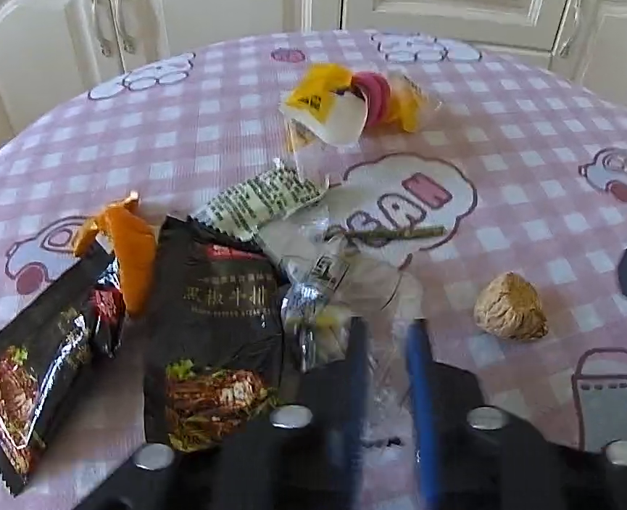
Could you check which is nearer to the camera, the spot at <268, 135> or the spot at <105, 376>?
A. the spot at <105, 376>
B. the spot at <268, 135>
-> A
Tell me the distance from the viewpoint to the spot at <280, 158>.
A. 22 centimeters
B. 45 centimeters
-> A
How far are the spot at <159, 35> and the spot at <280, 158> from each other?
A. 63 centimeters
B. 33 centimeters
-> A
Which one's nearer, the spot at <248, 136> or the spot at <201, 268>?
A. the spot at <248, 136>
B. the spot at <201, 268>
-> B
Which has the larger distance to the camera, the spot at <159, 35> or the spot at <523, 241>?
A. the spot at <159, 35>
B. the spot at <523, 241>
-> A
